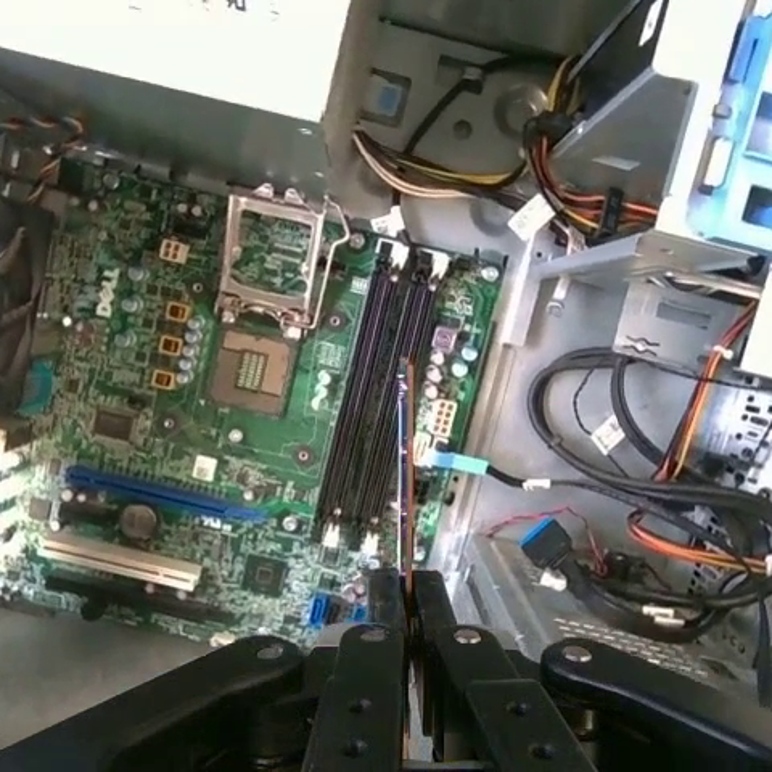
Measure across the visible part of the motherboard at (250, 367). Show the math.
Real size ≈ 24.7 cm
Edges: (198, 639), (283, 198)
Size in pixels = sqrt((283 - 198)^2 + (639 - 198)^2) = 449 px
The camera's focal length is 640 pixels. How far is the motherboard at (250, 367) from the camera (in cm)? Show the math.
Distance = focal length * real size / size in pixels = 640 * 24.7 / 449 = 35.2 cm
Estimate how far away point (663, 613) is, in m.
0.276
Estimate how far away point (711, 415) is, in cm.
36.1
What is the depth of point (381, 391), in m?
0.338
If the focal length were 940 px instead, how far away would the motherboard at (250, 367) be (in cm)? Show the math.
Distance = focal length * real size / size in pixels = 940 * 24.7 / 449 = 51.7 cm
